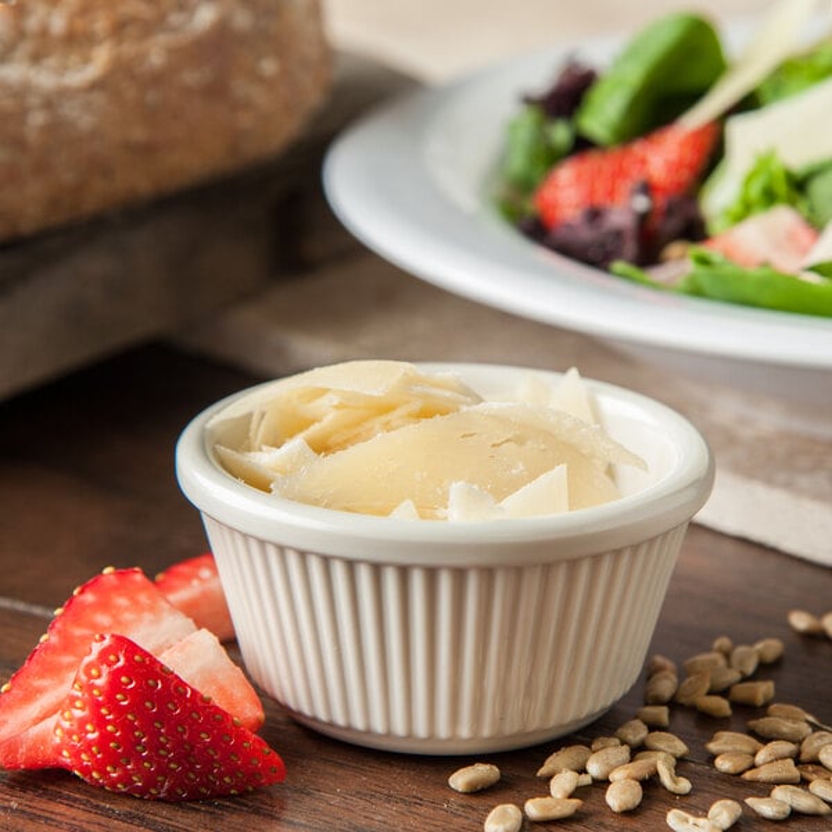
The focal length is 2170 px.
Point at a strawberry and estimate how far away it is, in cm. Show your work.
Location: (156, 732)
Endpoints: (70, 694), (275, 782)
Span in the image = sqrt((275 - 70)**2 + (782 - 694)**2) = 223 px
Physical span ~ 3.3 cm
Depth = focal length * physical span / span in the image = 2170 * 3.3 / 223 = 32.1 cm
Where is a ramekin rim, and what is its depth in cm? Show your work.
Location: (441, 533)
Endpoints: (196, 504), (707, 491)
Span in the image = sqrt((707 - 196)**2 + (504 - 491)**2) = 511 px
Physical span ~ 7.4 cm
Depth = focal length * physical span / span in the image = 2170 * 7.4 / 511 = 31.4 cm
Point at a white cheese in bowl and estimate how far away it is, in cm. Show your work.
Location: (422, 444)
Endpoints: (210, 431), (642, 461)
Span in the image = sqrt((642 - 210)**2 + (461 - 431)**2) = 433 px
Physical span ~ 6.6 cm
Depth = focal length * physical span / span in the image = 2170 * 6.6 / 433 = 33.1 cm
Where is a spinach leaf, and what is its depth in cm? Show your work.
Location: (652, 79)
Endpoints: (583, 135), (713, 29)
Span in the image = sqrt((713 - 583)**2 + (135 - 29)**2) = 168 px
Physical span ~ 4.2 cm
Depth = focal length * physical span / span in the image = 2170 * 4.2 / 168 = 54.2 cm
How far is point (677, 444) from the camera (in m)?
0.34
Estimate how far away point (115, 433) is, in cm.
49.0
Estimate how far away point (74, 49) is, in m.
0.47
